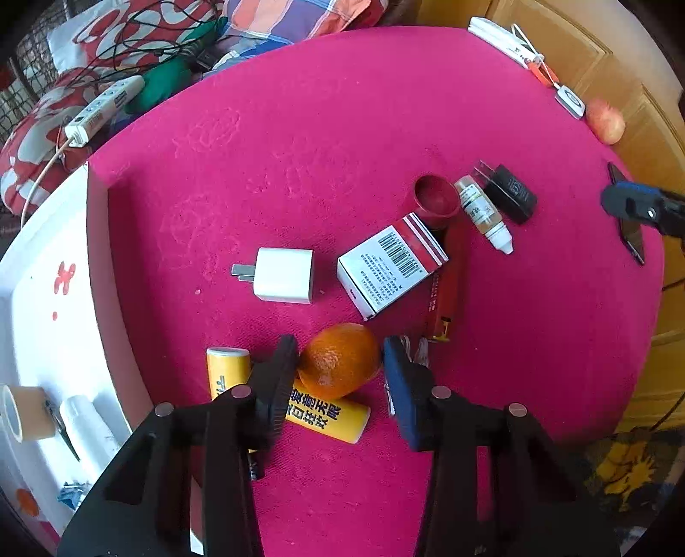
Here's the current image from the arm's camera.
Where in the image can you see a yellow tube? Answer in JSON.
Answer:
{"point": [328, 416]}
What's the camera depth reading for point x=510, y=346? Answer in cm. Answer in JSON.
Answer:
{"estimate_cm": 15.3}
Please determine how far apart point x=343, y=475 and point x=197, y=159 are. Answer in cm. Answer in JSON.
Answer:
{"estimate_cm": 25.2}
